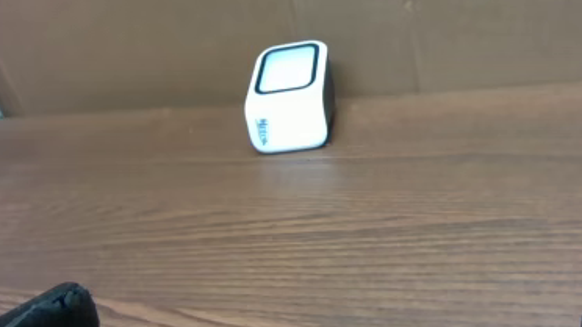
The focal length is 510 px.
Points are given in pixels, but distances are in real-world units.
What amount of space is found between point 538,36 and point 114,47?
0.61m

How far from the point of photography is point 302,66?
0.57 m

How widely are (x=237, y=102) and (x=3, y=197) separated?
12.43 inches

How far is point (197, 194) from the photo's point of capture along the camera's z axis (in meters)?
0.54

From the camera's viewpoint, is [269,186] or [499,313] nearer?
[499,313]

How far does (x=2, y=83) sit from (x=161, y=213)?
2.089ft

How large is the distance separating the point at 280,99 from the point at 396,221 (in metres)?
0.20

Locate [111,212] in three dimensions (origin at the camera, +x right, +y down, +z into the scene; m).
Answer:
(-0.184, 0.049, 0.553)

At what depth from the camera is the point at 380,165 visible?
1.620 ft

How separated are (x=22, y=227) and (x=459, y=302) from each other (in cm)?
46.5

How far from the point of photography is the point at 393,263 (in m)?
0.37

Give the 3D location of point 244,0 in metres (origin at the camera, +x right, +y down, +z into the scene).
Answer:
(-0.060, -0.214, 0.663)

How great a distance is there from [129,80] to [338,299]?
1.974ft

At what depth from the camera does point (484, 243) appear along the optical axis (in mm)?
362

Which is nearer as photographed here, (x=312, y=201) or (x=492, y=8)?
(x=312, y=201)

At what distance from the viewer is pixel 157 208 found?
1.755 feet

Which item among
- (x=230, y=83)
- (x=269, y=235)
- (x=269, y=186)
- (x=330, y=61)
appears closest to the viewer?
(x=269, y=235)

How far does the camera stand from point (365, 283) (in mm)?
362

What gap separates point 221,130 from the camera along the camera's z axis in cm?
67.2

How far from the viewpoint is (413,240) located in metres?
0.39

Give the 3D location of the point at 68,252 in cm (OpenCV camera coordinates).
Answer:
(-20.7, 8.2, 50.4)

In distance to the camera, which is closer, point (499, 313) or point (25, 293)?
point (499, 313)

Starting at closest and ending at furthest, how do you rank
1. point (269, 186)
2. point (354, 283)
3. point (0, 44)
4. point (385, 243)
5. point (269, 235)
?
point (354, 283)
point (385, 243)
point (269, 235)
point (269, 186)
point (0, 44)
